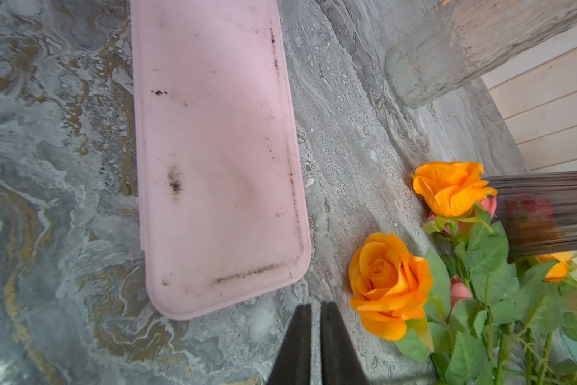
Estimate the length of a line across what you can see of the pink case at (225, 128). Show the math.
Actual span: about 8.8 cm
Edges: (136, 139), (293, 120)
Span in pixels = sqrt((293 - 136)^2 + (139 - 120)^2) = 158 px
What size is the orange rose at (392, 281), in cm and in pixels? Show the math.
Actual span: about 5.9 cm
Edges: (361, 319), (413, 256)
Span in pixels = sqrt((413 - 361)^2 + (319 - 256)^2) = 82 px
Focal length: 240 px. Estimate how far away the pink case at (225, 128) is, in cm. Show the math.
Distance from the camera = focal length * actual span / span in pixels = 240 * 8.8 / 158 = 13.4 cm
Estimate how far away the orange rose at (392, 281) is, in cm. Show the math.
Distance from the camera = focal length * actual span / span in pixels = 240 * 5.9 / 82 = 17.3 cm
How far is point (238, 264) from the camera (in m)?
0.13
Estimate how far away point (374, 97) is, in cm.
26.7
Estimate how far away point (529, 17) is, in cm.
19.3
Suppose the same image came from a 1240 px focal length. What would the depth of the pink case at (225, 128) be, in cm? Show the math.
Distance from the camera = focal length * actual span / span in pixels = 1240 * 8.8 / 158 = 69.1 cm
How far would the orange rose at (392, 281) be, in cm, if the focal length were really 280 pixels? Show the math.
Distance from the camera = focal length * actual span / span in pixels = 280 * 5.9 / 82 = 20.1 cm
